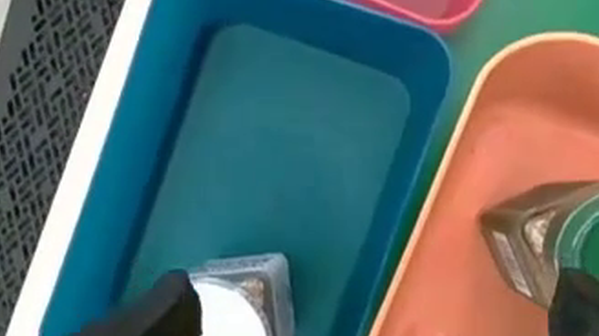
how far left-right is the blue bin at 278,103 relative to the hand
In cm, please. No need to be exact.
left by 3 centimeters
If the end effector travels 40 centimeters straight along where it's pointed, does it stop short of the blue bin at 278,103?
no
